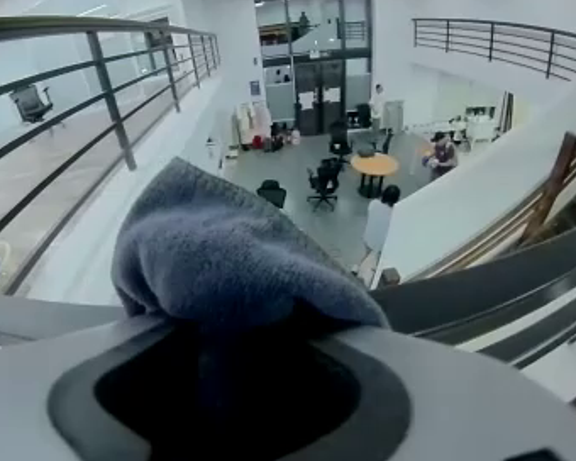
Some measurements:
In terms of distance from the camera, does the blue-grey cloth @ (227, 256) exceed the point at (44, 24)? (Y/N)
N
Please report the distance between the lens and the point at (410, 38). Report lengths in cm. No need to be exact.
651 centimetres, roughly.
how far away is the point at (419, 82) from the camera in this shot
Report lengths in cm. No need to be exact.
It's 734 centimetres away.
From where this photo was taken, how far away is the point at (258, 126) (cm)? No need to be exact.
Estimated at 772 centimetres.
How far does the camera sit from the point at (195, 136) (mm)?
2020 millimetres from the camera.
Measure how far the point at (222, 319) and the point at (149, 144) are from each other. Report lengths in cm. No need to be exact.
I'd say 203 centimetres.
